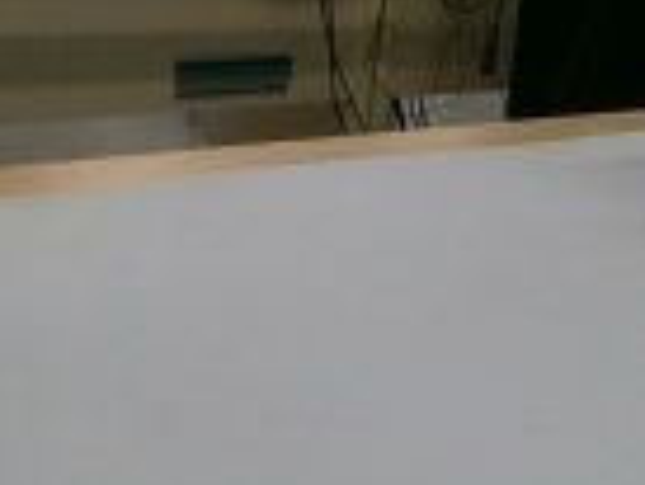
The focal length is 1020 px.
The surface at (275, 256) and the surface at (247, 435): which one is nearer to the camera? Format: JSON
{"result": "surface at (247, 435)"}
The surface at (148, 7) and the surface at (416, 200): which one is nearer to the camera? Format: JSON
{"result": "surface at (416, 200)"}
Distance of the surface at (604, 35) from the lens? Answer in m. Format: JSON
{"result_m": 1.50}
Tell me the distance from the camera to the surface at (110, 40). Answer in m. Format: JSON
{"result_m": 1.56}
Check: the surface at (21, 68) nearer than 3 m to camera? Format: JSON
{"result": true}
